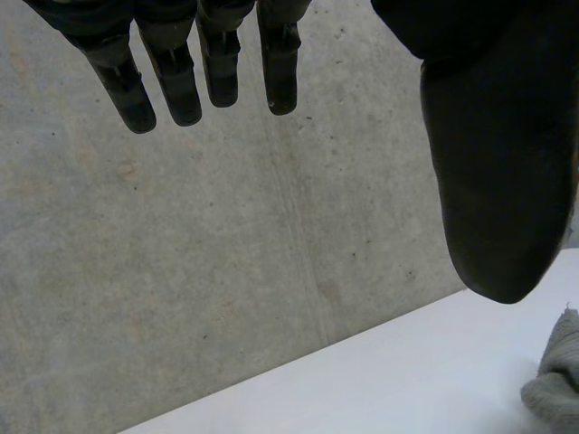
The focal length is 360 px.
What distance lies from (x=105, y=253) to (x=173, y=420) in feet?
0.957

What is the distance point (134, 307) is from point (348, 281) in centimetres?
38.5

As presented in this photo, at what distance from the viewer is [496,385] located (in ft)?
1.600

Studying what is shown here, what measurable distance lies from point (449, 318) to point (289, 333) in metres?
0.305

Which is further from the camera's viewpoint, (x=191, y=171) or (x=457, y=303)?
(x=457, y=303)

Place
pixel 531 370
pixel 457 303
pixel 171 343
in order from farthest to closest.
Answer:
1. pixel 457 303
2. pixel 171 343
3. pixel 531 370

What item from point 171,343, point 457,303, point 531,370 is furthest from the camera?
point 457,303

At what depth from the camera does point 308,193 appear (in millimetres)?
658

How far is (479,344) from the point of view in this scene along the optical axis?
0.580 m

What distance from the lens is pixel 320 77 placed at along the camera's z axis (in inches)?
25.94

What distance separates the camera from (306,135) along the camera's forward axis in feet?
2.146

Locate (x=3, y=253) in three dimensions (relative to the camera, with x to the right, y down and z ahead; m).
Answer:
(-0.425, 0.050, 0.520)

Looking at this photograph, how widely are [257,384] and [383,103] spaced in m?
0.575

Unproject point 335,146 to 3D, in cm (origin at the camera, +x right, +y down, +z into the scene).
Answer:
(8.5, -13.8, 67.1)

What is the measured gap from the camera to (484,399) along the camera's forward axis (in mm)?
470

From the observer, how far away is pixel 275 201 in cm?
64.1

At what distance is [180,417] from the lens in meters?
0.576

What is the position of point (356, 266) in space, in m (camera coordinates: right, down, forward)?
(0.130, 0.090, 0.693)

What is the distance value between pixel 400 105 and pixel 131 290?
1.986 feet

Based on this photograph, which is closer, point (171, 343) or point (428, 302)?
point (171, 343)

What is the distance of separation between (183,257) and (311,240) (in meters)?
0.231

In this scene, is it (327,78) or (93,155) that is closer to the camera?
(93,155)

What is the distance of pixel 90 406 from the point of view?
56.2cm
